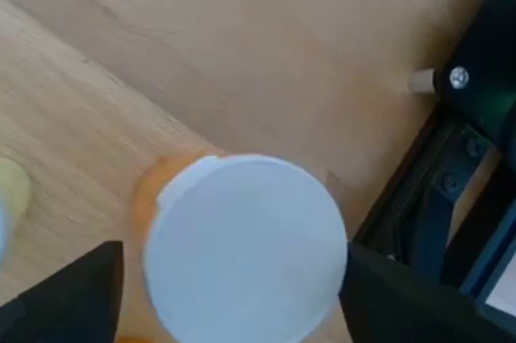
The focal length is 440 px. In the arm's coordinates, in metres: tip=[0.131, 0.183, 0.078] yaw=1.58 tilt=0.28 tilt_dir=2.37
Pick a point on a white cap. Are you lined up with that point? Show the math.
White cap: pixel (247, 242)
Where the gripper would land: (238, 256)
Error right in the picture ~ -0.004 m
Error up in the picture ~ 0.008 m
Picture right, in the arm's axes = (cos(yaw), sin(yaw)) = (cos(1.58), sin(1.58)) = (-0.009, 1.000)
Picture up, in the arm's axes = (-sin(yaw), cos(yaw)) = (-1.000, -0.009)
Move = error right * picture right + error up * picture up = -0.004 * (-0.009, 1.000) + 0.008 * (-1.000, -0.009) = (-0.008, -0.004) m
New position = tip + move = (0.131, 0.183) + (-0.008, -0.004) = (0.123, 0.179) m
Distance to move = sqrt((-0.008)**2 + (-0.004)**2) = 0.009 m
Lined up (within 0.02 m)? 0.009 < 0.02, so yes
